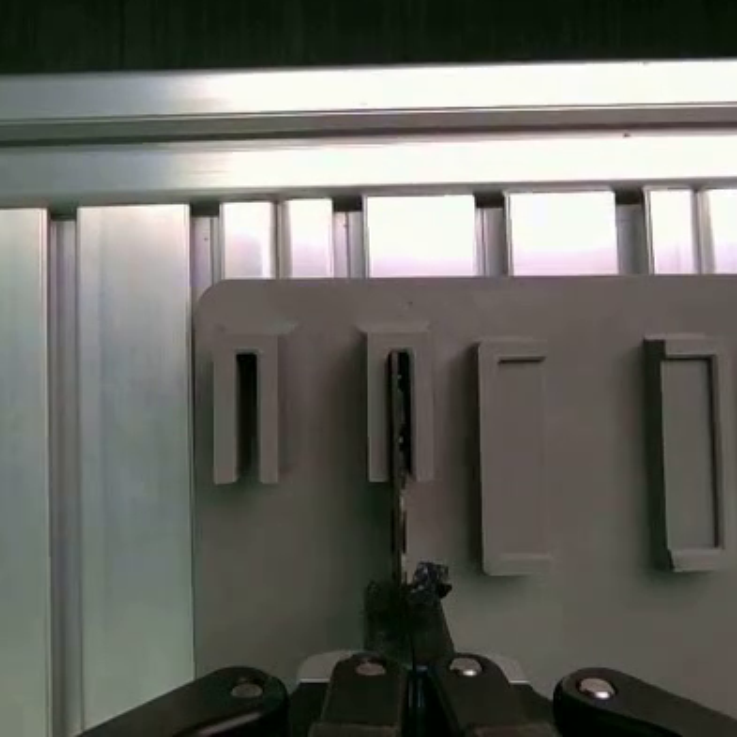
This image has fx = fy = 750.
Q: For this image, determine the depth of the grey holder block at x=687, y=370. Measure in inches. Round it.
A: Depth: 7 inches.
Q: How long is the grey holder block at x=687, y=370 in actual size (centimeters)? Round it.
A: My estimate is 6 centimeters.
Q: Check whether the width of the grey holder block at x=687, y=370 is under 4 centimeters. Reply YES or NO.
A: YES
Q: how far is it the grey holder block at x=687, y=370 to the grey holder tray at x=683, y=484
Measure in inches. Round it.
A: About 1 inch apart.
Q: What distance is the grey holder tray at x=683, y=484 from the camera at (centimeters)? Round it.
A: The camera is 19 centimeters from the grey holder tray at x=683, y=484.
